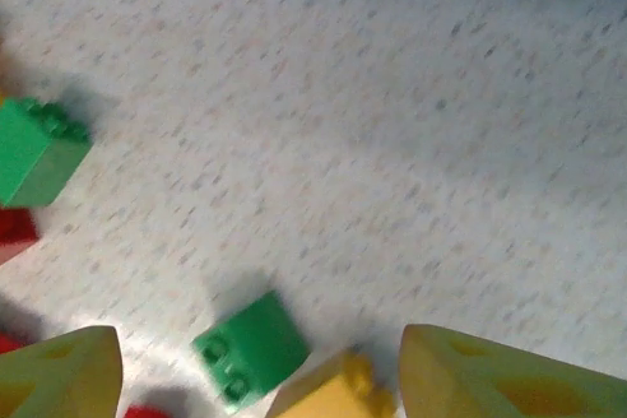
(1) Is it more than 40cm in a straight line from the gripper's fingertips to the green brick near (27, 153)? Reply YES or NO.
Solution: NO
(2) relative to the green lego near (256, 348), is the green brick near (27, 153) left or right in the picture?
Solution: left
(3) Starting at the green lego near (256, 348) in the picture, would you move down or up to reach the green brick near (27, 153)?
Solution: up
